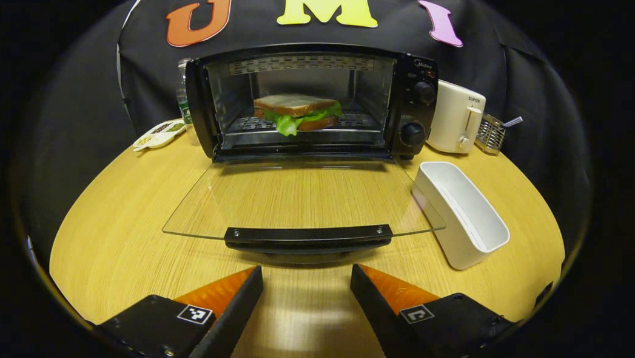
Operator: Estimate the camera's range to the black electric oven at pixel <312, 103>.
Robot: 10.0 in.
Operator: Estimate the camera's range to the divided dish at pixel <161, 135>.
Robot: 14.2 in.
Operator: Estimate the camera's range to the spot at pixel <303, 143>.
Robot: 10.5 in.
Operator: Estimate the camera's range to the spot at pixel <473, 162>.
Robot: 11.9 in.
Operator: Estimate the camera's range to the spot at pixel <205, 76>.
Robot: 7.3 in.
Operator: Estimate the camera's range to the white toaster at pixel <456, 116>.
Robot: 10.2 in.
